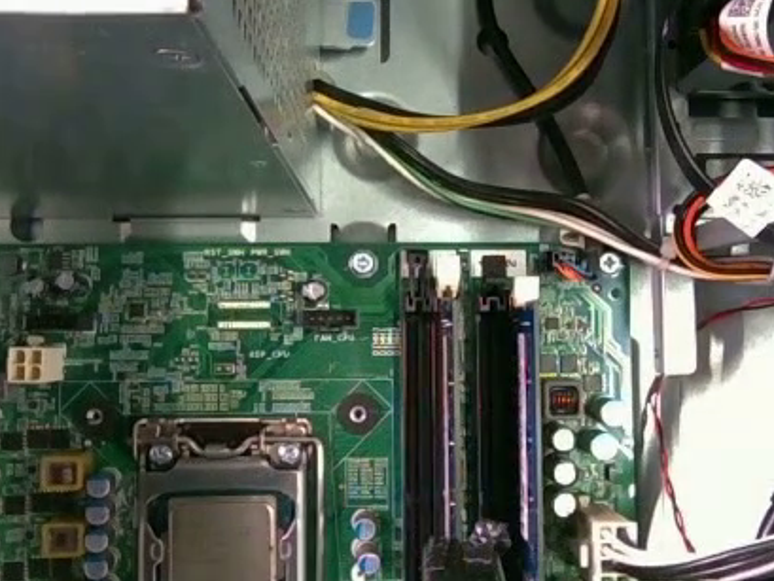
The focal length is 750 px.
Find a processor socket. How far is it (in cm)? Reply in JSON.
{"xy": [220, 553], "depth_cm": 20.7}
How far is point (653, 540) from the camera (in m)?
0.23
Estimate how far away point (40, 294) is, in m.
0.21
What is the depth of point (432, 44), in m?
0.24
